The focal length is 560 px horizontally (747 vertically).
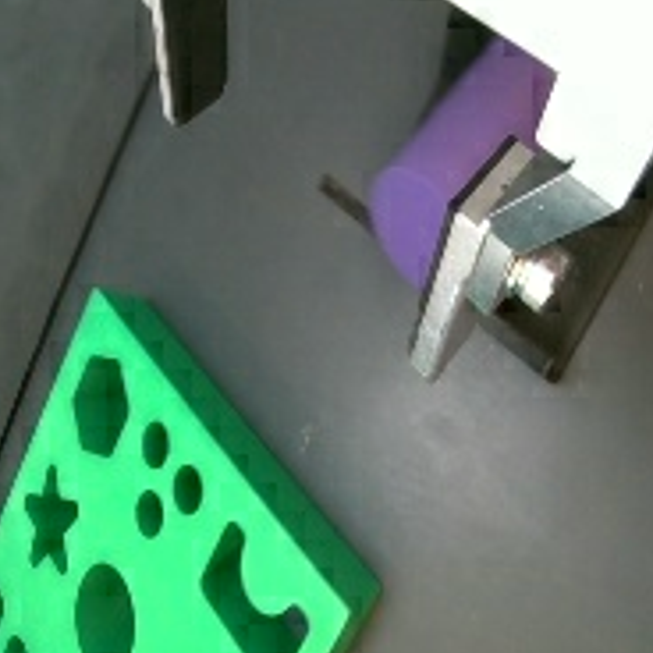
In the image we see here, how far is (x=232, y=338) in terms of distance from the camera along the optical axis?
14.79 inches

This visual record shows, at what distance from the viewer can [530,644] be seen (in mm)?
290

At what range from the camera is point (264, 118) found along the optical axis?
0.378 meters

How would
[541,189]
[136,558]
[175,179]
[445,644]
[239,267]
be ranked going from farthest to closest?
[175,179], [239,267], [136,558], [445,644], [541,189]

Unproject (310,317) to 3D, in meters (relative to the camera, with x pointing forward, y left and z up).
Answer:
(0.353, 0.011, 0.004)

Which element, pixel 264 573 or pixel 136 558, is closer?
pixel 264 573

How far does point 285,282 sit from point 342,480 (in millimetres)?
101

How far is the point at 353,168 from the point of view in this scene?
34.9 cm

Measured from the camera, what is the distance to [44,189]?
41.6 cm

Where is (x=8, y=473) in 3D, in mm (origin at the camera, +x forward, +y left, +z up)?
(459, 278, -97)

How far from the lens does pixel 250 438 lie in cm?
35.1

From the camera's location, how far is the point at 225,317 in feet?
1.245

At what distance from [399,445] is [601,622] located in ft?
0.375

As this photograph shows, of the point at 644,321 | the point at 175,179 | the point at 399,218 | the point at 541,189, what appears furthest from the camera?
the point at 175,179

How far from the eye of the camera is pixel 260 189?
37.6 cm

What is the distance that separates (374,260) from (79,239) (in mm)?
254

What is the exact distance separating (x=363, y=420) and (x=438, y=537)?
0.208 ft

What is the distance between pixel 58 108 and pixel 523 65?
331mm

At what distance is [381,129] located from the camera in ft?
1.127

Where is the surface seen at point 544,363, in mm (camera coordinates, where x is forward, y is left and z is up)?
(229, -85, -11)

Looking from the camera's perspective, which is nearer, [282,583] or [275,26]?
[282,583]

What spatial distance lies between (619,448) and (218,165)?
276 millimetres
